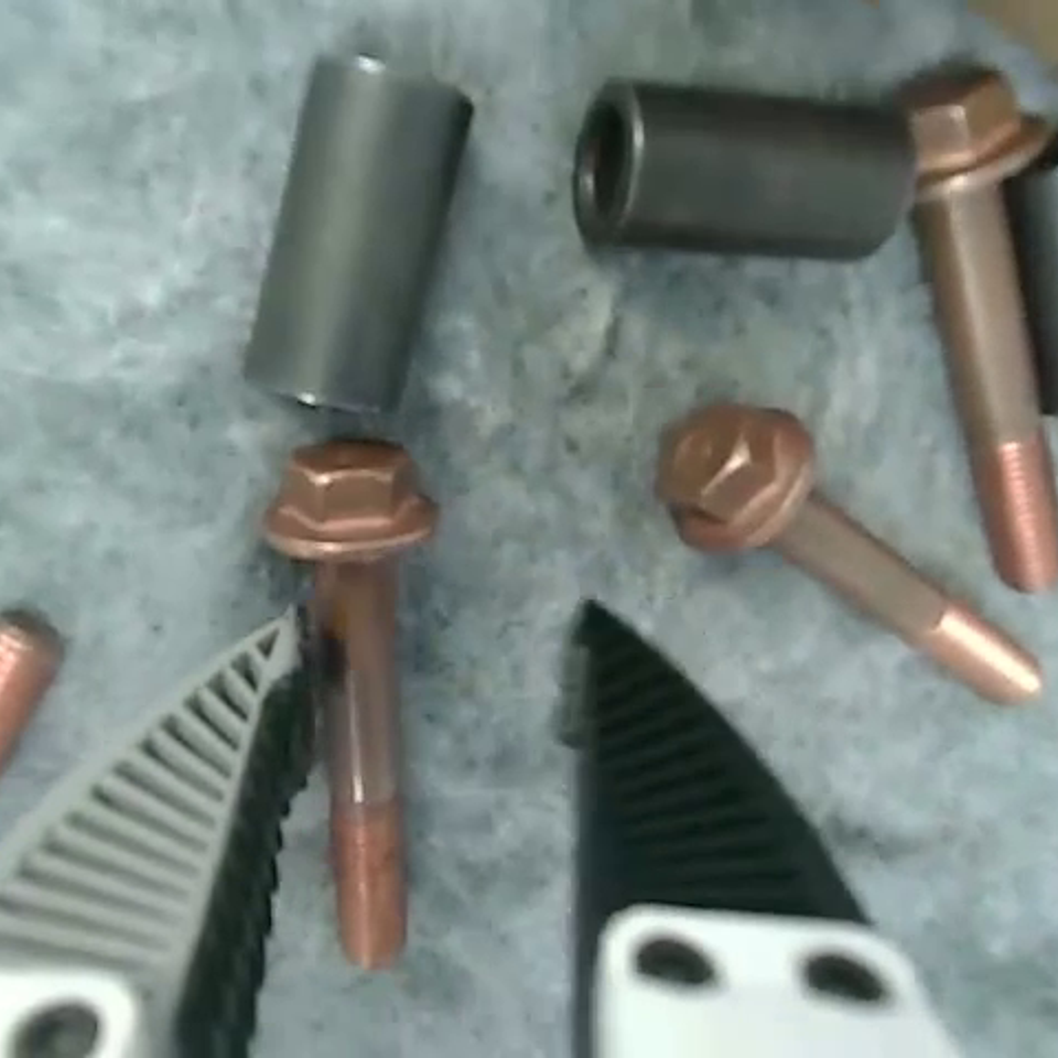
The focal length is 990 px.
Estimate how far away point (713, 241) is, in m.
0.116
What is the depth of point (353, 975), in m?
0.140
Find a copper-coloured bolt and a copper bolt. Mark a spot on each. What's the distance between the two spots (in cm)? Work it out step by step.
Copper-coloured bolt: at (737, 463), depth ≈ 12.1 cm
Copper bolt: at (977, 142), depth ≈ 11.8 cm
Difference in the image plane ≈ 4.7 cm
Depth difference = 12.1 - 11.8 = 0.3 cm
Straight-line distance = √(difference in the image plane² + depth difference²) = √(4.7² + 0.3²) = 4.7 cm
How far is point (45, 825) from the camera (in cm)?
9.2
